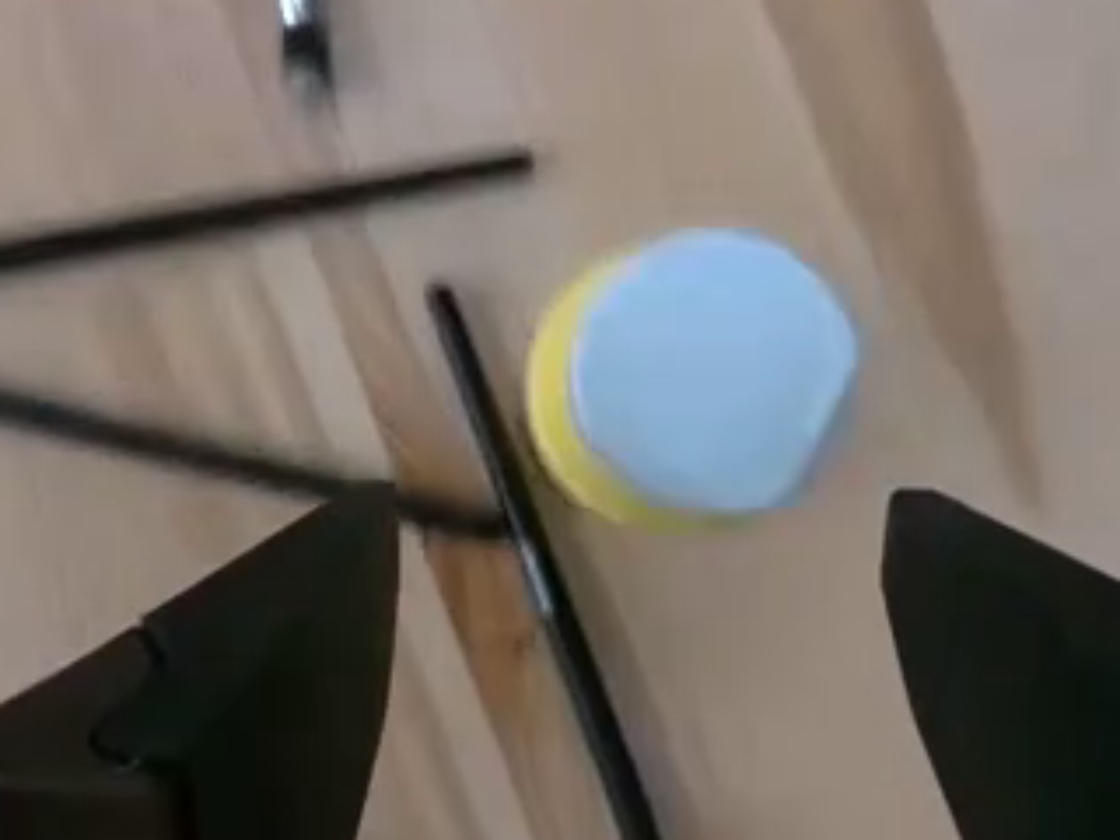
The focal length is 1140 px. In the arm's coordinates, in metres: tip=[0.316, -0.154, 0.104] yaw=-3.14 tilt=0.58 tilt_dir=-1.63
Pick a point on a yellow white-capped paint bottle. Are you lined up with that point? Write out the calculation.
Yellow white-capped paint bottle: at (694, 355)
Where the gripper would land: (581, 592)
Offset right in the image ≈ 0.004 m
Offset up in the image ≈ 0.020 m
Image right, in the arm's axes = (cos(yaw), sin(yaw)) = (cos(-3.14), sin(-3.14)) = (-1.000, -0.002)
Image up, in the arm's axes = (-sin(yaw), cos(yaw)) = (0.002, -1.000)
Move = offset right × image right + offset up × image up = 0.004 × (-1.000, -0.002) + 0.020 × (0.002, -1.000) = (-0.004, -0.020) m
Target = tip + move = (0.316, -0.154) + (-0.004, -0.020) = (0.312, -0.174) m
Distance to move = √((-0.004)² + (-0.020)²) = 0.02040 m
Lined up (within 0.02 m)? 0.02040 ≥ 0.02, so no
